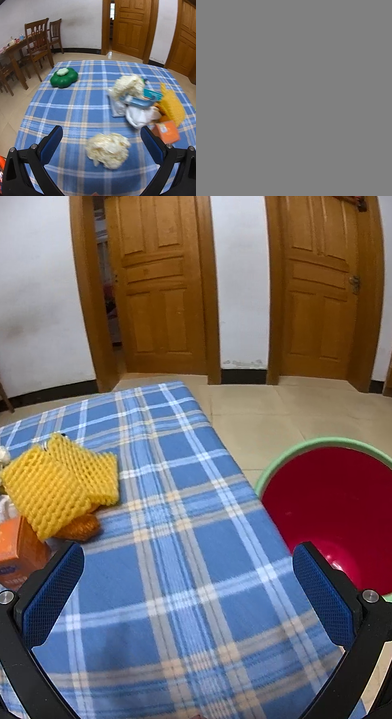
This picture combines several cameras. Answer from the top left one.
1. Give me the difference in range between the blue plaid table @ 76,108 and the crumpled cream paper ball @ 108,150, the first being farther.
Approx. 0.105 metres.
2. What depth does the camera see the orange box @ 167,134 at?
Approx. 0.116 metres.
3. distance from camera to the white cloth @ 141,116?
Approx. 0.155 metres.
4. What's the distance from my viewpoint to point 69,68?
Approx. 0.304 metres.
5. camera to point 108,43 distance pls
Approx. 1.789 metres.
